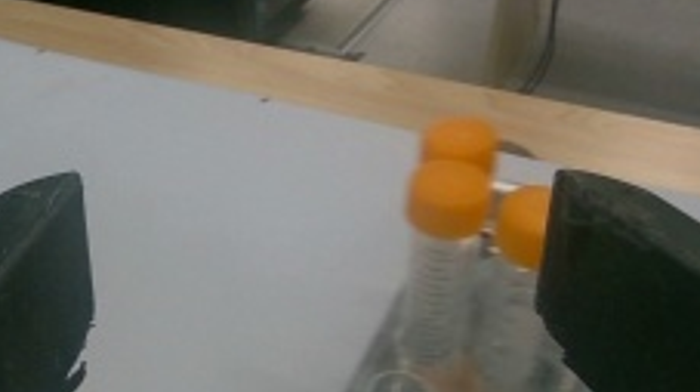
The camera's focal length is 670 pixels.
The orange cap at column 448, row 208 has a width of 1.9 centimetres.
